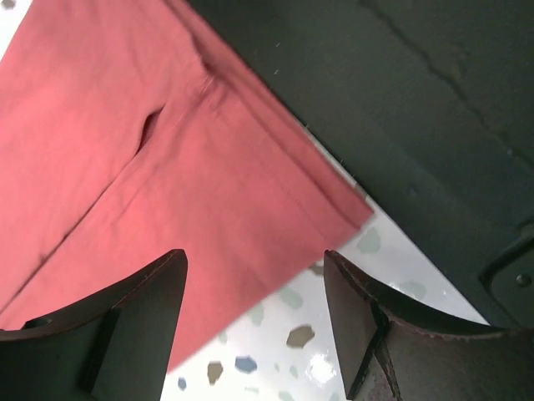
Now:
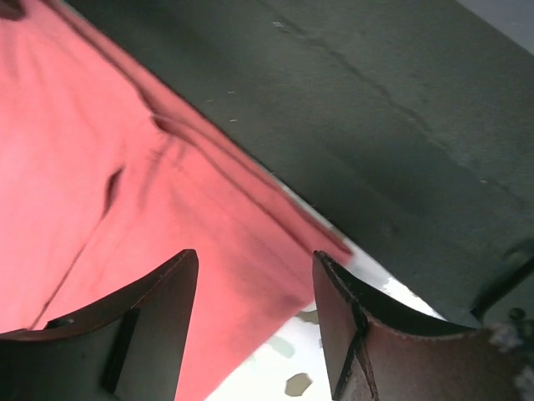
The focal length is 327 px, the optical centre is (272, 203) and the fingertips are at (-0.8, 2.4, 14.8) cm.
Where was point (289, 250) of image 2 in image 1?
[313, 201]
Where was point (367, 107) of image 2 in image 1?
[406, 70]
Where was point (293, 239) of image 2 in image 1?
[319, 190]
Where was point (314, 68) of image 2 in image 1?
[363, 29]
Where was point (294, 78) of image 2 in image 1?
[342, 37]
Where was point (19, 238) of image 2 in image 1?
[49, 169]
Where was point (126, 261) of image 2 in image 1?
[150, 200]
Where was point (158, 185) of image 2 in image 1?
[194, 128]
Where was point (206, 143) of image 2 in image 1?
[247, 91]
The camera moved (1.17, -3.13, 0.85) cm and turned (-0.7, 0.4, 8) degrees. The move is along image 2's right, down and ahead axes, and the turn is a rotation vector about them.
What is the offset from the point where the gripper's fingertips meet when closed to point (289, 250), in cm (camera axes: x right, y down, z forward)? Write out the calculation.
Match in image 1: (313, 201)
Lens distortion: small
With the camera's turn undone = (313, 201) rotated by (0.7, -0.4, -8) degrees = (310, 191)
Shift in y = 191 - 250 = -59 px
Pixels from centre = 191 - 203 = -12 px
Depth = (focal length · move down - pixels from centre · move ahead) / shift = (327 · (-3.13) - (-12) · 0.85) / (-59) = (-1023.51 - (-10.2)) / (-59) = -1013.31 / (-59) = 17.2 cm
Right of the camera = (x - centre x) · depth / focal length = (289 - 272) · 17.2 / 327 = 0.9 cm
Down from the camera = (y - centre y) · depth / focal length = (250 - 203) · 17.2 / 327 = 2.5 cm
From the fingertips = (right, down, depth) - fingertips = (0.9, 2.5, 17.2) - (-0.8, 2.4, 14.8) = (1.7, 0.1, 2.4) cm
If I closed now, would that point be between the fingertips? maybe
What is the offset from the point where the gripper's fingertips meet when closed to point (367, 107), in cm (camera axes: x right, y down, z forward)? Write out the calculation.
Match in image 1: (406, 70)
Lens distortion: small
With the camera's turn undone = (406, 70) rotated by (0.7, -0.4, -8) degrees = (384, 48)
Shift in y = 48 - 107 = -59 px
Pixels from centre = 48 - 203 = -155 px
Depth = (focal length · move down - pixels from centre · move ahead) / shift = (327 · (-3.13) - (-155) · 0.85) / (-59) = (-1023.51 - (-131.75)) / (-59) = -891.76 / (-59) = 15.1 cm
Right of the camera = (x - centre x) · depth / focal length = (367 - 272) · 15.1 / 327 = 4.4 cm
Down from the camera = (y - centre y) · depth / focal length = (107 - 203) · 15.1 / 327 = -4.4 cm
From the fingertips = (right, down, depth) - fingertips = (4.4, -4.4, 15.1) - (-0.8, 2.4, 14.8) = (5.2, -6.8, 0.3) cm
If I closed now, would that point be between the fingertips? no
